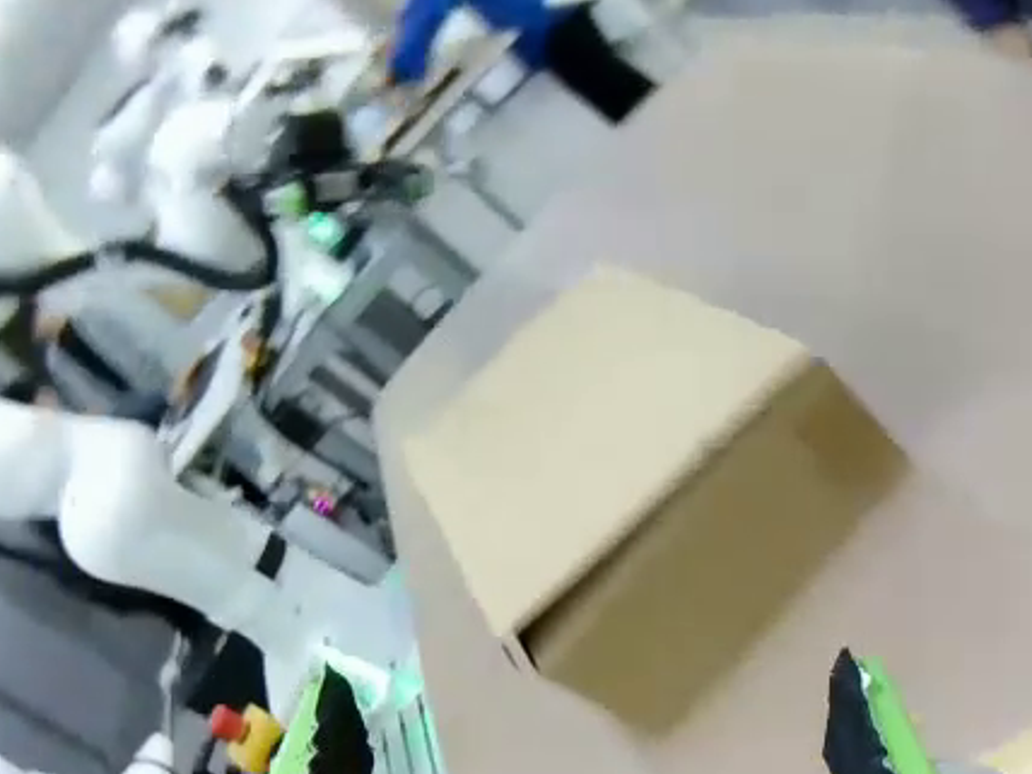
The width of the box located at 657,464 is 0.181 metres.
